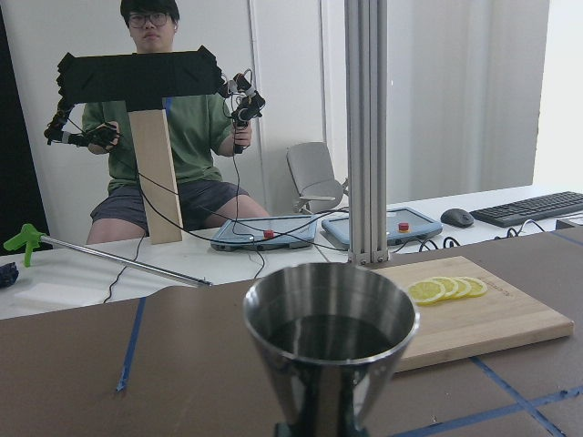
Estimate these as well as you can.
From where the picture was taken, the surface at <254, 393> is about 18 in away.
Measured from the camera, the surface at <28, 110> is 87 in away.
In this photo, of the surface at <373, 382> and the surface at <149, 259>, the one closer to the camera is the surface at <373, 382>.
